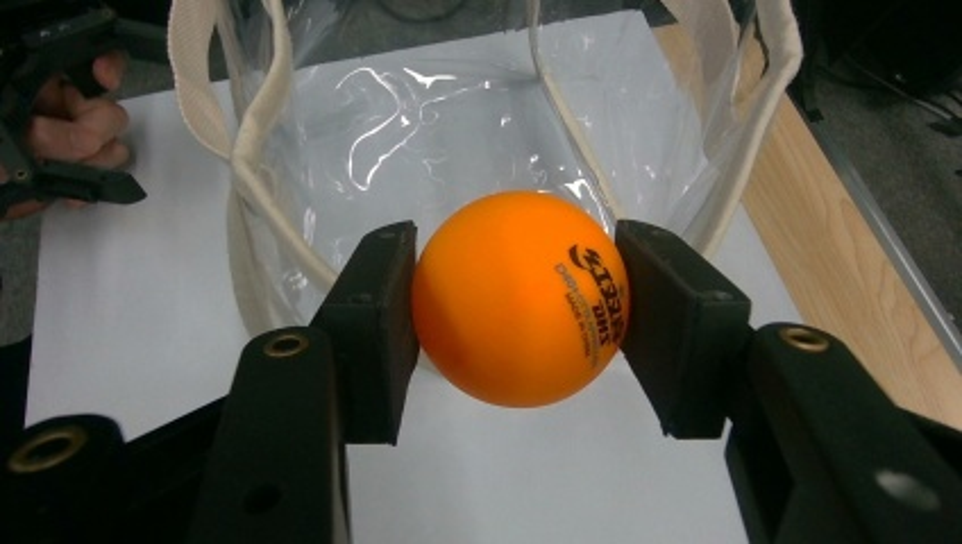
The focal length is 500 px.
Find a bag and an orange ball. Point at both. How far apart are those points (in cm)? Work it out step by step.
Bag: at (418, 105), depth ≈ 39.2 cm
Orange ball: at (518, 289), depth ≈ 8.6 cm
Offset in the image plane ≈ 14.6 cm
Depth offset = 39.2 − 8.6 = 30.6 cm
Distance = √(offset in the image plane² + depth offset²) = √(14.6² + 30.6²) = 33.9 cm
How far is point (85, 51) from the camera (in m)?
0.283
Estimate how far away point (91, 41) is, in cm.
28.4
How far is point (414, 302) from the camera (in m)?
0.096
